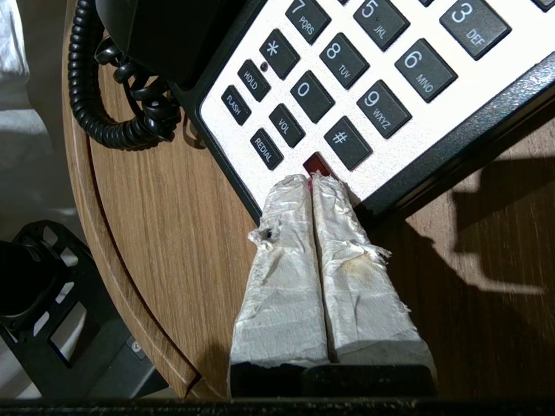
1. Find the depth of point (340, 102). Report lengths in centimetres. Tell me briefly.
Along the camera's viewing axis, point (340, 102) is 11.9 cm out.
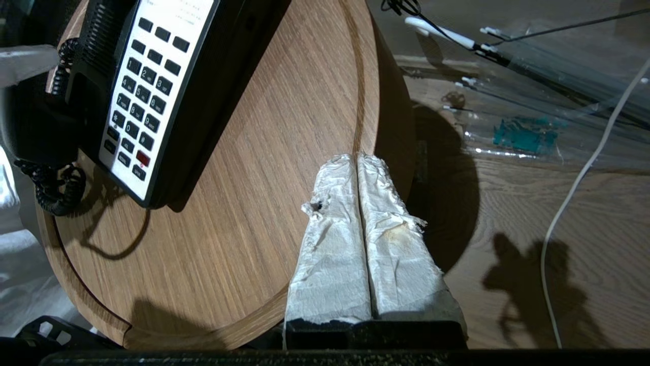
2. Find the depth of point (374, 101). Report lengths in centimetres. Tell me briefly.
Along the camera's viewing axis, point (374, 101) is 21.7 cm out.
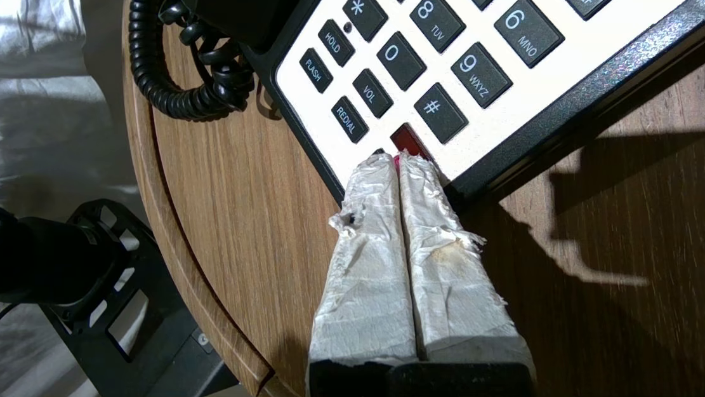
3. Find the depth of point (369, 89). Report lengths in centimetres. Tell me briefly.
Along the camera's viewing axis, point (369, 89) is 13.0 cm out.
